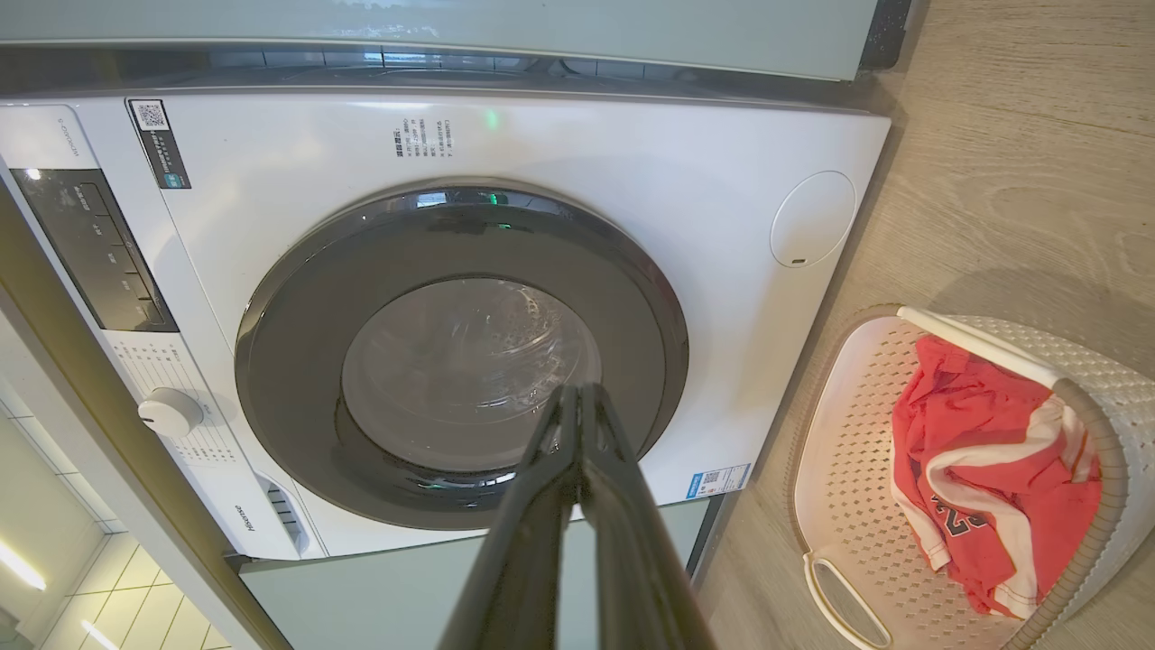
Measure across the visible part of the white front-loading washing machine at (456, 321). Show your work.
True size ≈ 81.2 cm
Edges: (87, 321), (811, 321)
Size in pixels = 811 − 87 = 724 px
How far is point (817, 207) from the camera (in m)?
0.500
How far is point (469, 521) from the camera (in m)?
0.609
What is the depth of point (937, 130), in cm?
44.7
